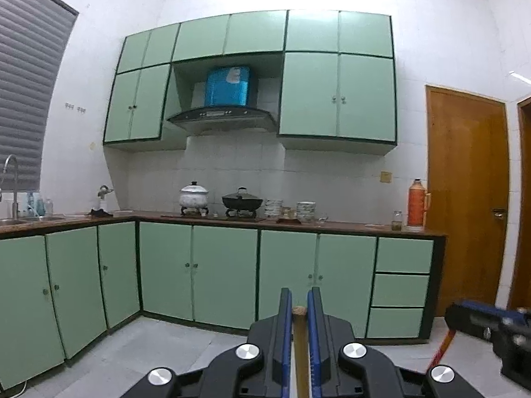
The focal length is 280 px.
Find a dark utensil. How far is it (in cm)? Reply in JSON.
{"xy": [241, 201], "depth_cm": 194.4}
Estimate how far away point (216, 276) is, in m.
1.811
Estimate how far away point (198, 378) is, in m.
0.071
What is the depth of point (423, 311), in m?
1.690
